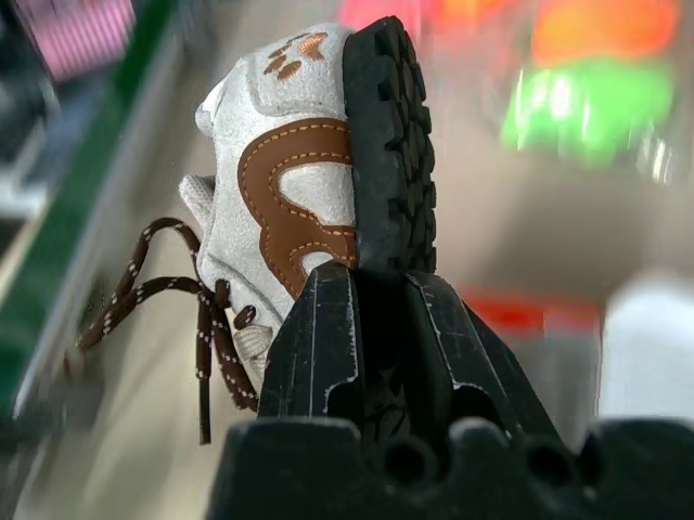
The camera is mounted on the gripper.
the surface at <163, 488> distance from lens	0.320 m
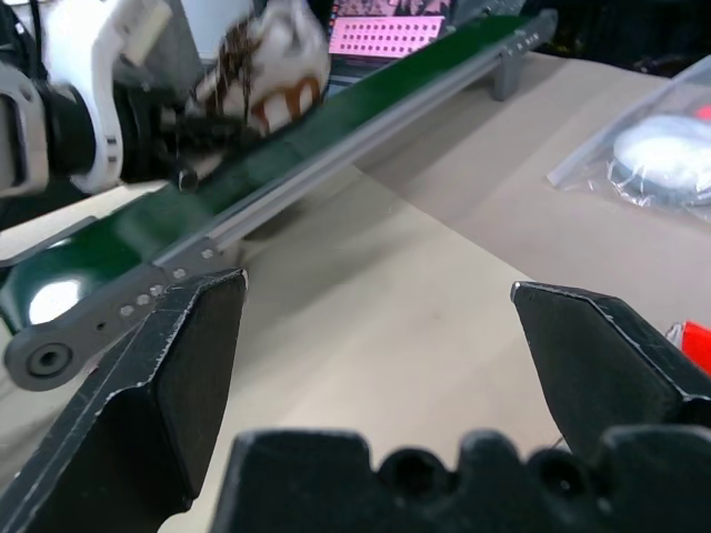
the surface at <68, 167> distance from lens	0.226 m
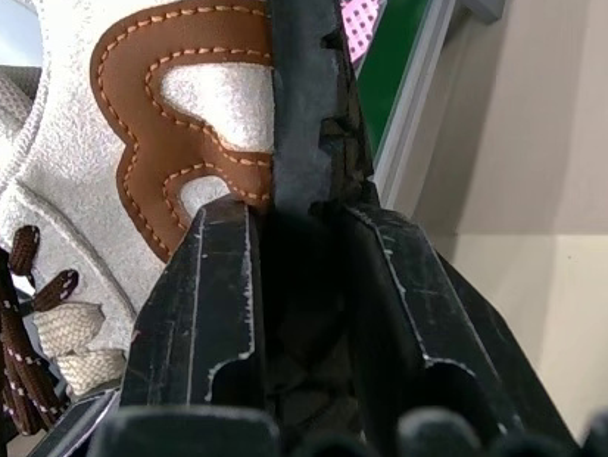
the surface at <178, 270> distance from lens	0.076 m
